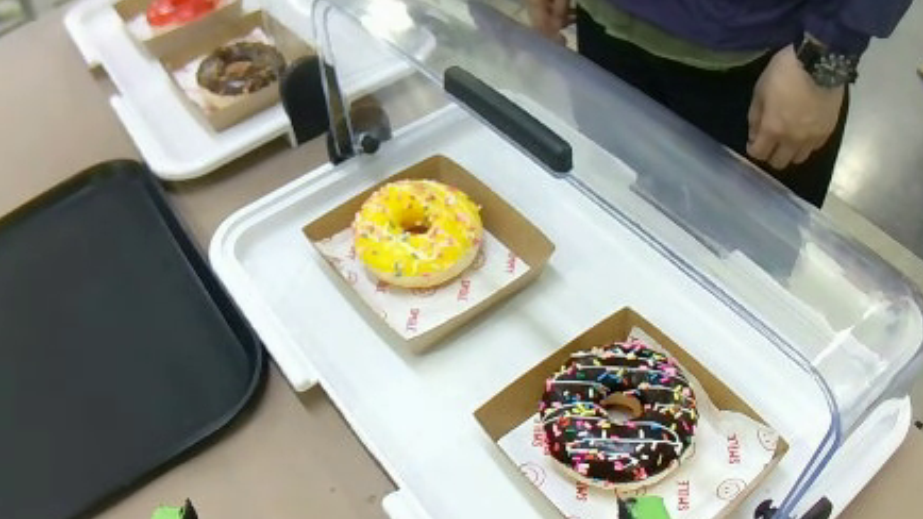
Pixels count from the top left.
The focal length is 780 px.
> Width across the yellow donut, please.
Close to 3.7 in.
